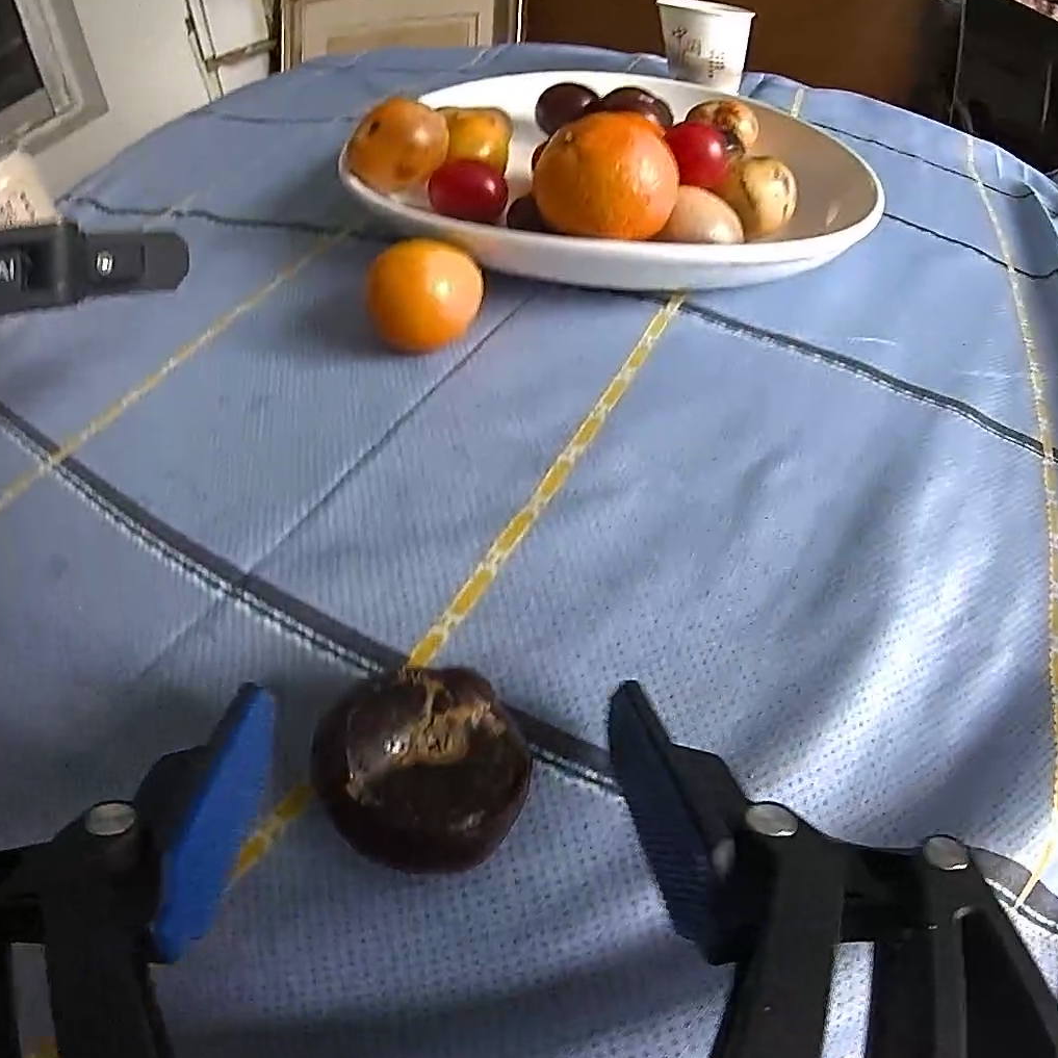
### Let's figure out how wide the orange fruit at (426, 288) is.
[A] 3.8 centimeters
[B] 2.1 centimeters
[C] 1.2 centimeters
A

